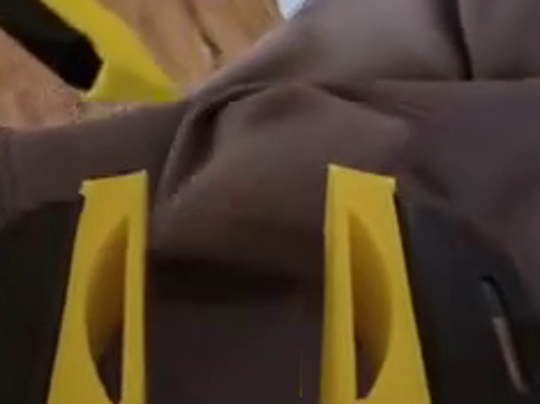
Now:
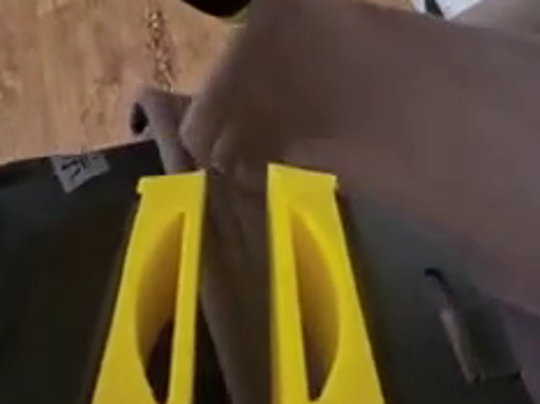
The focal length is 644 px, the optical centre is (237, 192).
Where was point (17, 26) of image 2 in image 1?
out of view
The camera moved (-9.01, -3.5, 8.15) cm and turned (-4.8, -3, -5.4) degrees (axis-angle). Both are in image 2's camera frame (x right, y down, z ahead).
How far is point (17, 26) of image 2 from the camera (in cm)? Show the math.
In image 1: out of view, so can't triangulate
Depth by eye: about 134.6 cm
